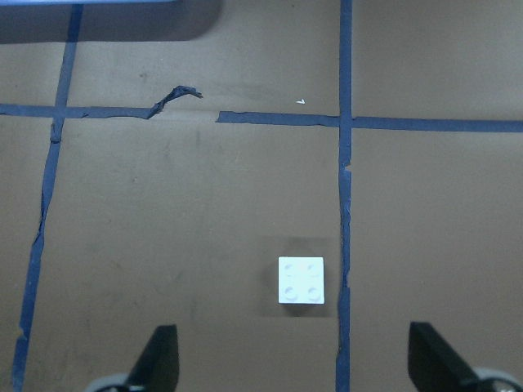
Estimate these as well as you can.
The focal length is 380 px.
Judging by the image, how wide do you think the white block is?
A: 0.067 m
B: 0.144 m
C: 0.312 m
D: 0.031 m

D

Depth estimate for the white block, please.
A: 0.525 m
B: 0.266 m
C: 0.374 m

B

